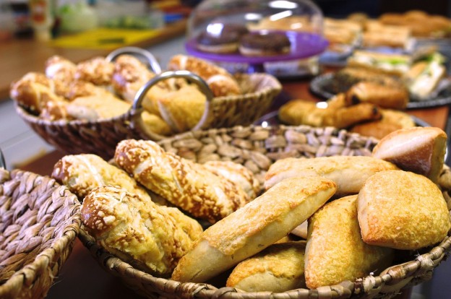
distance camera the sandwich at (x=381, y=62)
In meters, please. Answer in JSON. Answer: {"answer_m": 1.72}
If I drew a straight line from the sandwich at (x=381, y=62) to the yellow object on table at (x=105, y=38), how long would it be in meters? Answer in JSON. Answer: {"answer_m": 0.88}
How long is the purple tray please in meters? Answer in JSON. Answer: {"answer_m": 0.29}
